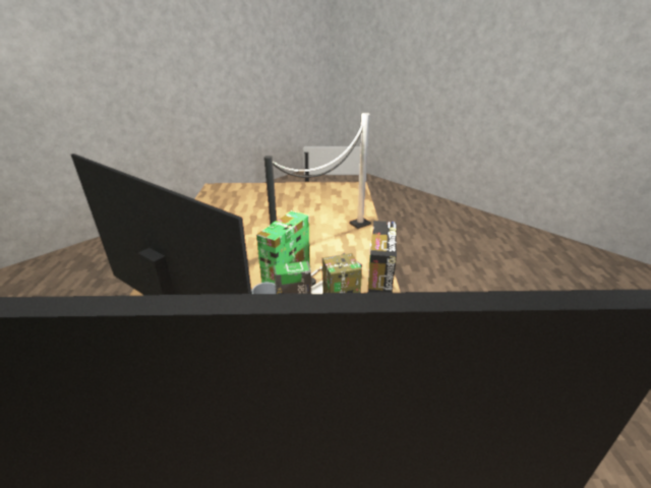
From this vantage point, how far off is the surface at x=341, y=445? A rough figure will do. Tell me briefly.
Somewhere near 31 centimeters.
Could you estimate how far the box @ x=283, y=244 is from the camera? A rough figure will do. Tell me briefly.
That's 100 centimeters.
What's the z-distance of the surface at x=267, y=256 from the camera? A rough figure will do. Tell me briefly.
100 centimeters.
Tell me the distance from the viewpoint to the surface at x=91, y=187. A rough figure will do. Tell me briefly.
83 centimeters or so.
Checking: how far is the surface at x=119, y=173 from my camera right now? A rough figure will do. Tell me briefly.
It's 72 centimeters away.
